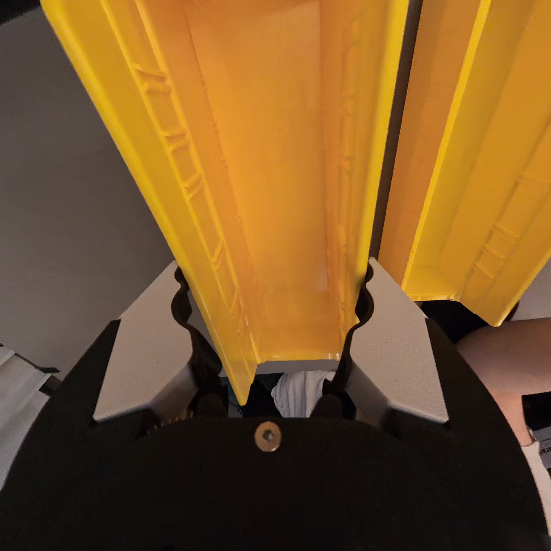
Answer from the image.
**Order the long yellow bin near (268,149) and the surface at (75,134) by distance to the camera: which is closest?**
Measured from the camera, the closer of the long yellow bin near (268,149) and the surface at (75,134) is the long yellow bin near (268,149).

**Depth estimate for the surface at (488,66), please. (in centimeters) Roughly is fine.**
From where the picture was taken, the surface at (488,66) is about 19 cm away.

**The surface at (349,169) is how far from the camera? (in centimeters) Roughly is fine.**
The picture puts the surface at (349,169) at a depth of 12 cm.

